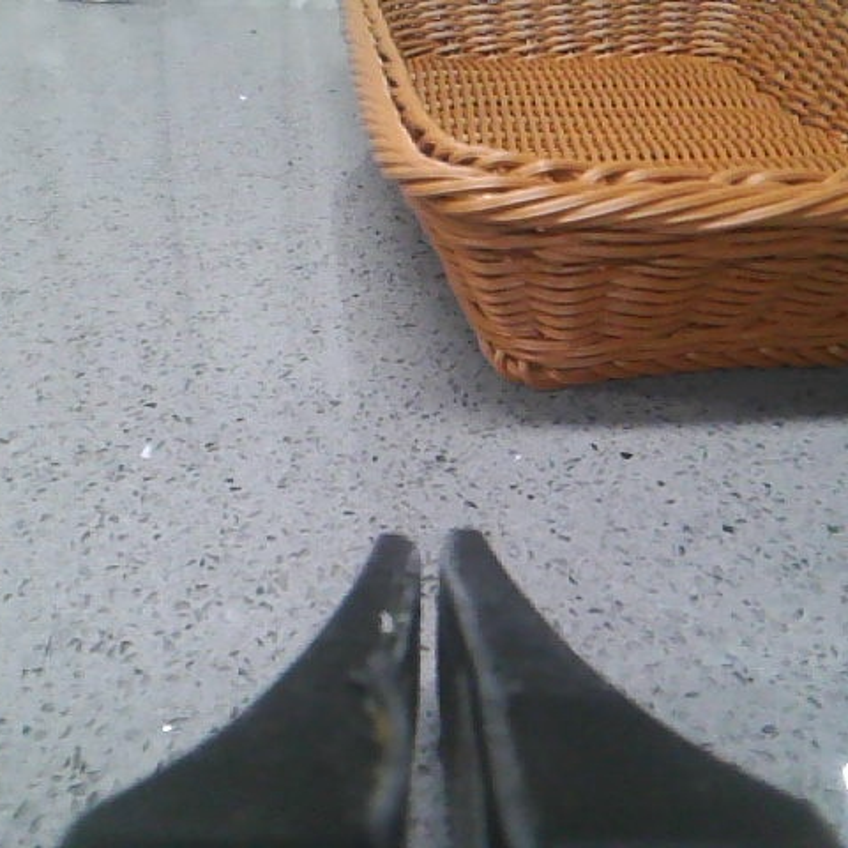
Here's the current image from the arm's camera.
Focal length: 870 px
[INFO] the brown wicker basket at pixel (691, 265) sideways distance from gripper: 59 millimetres to the right
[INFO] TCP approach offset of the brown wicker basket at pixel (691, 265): 89 millimetres
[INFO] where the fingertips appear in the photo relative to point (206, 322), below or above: below
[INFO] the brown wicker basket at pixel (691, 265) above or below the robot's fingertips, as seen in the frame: above
